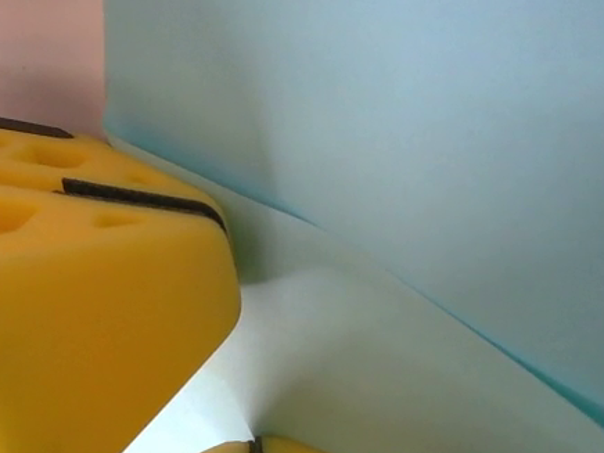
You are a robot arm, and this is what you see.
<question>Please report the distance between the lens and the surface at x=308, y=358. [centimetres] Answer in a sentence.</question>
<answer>The depth of the surface at x=308, y=358 is 7.9 centimetres.</answer>
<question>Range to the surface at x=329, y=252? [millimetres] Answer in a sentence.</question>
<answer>The surface at x=329, y=252 lies at roughly 72 millimetres from the camera.</answer>
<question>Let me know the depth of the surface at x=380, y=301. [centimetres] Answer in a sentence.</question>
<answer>Along the camera's viewing axis, the surface at x=380, y=301 is 6.9 centimetres out.</answer>
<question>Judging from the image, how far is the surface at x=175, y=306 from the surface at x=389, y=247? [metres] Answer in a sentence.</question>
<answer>The distance of the surface at x=175, y=306 from the surface at x=389, y=247 is about 0.027 metres.</answer>
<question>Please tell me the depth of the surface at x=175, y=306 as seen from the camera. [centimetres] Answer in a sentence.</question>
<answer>Relative to the camera, the surface at x=175, y=306 sits at a depth of 6.4 centimetres.</answer>
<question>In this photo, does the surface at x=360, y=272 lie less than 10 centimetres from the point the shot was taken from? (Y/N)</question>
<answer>Y</answer>
